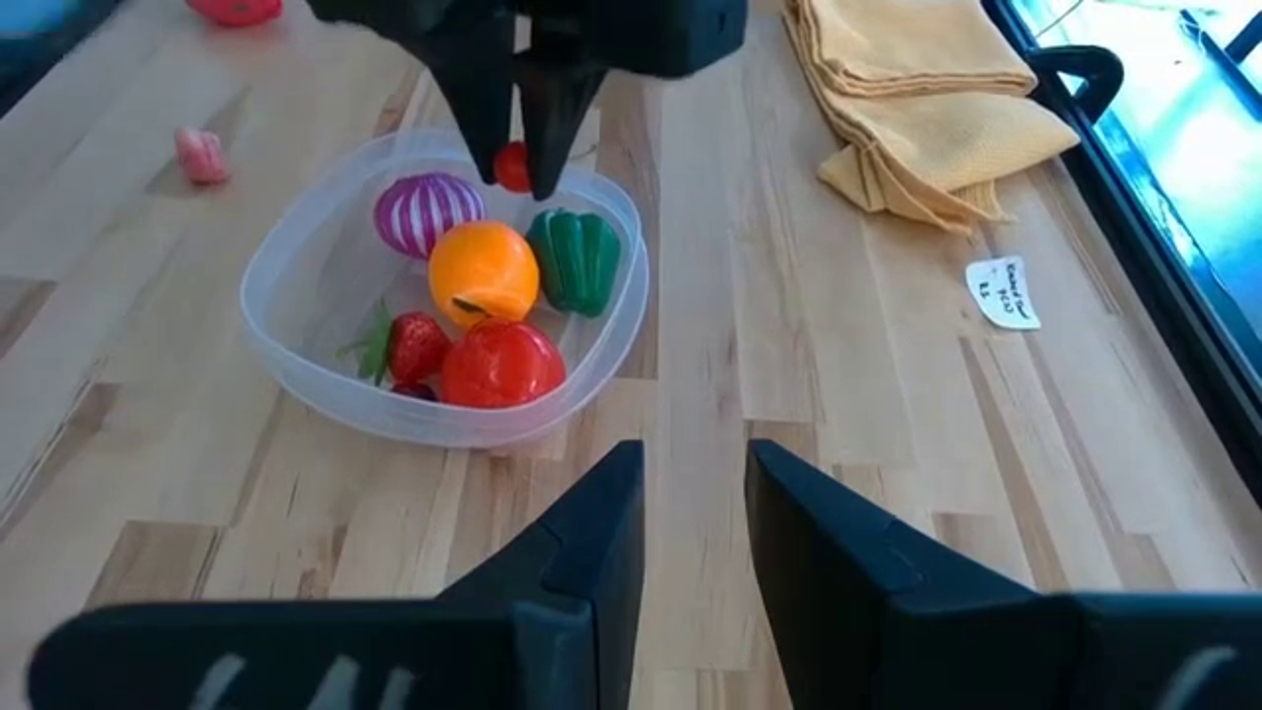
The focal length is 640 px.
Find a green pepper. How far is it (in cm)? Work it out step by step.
Pixel: (578, 257)
Opposite edges: (563, 311), (578, 213)
Size in pixels = sqrt((578 - 563)^2 + (311 - 213)^2) = 99 px
Real size: about 5.1 cm
Distance = focal length * real size / size in pixels = 640 * 5.1 / 99 = 33.0 cm
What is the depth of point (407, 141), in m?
0.41
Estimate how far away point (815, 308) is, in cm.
37.4
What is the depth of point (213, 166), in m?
0.36
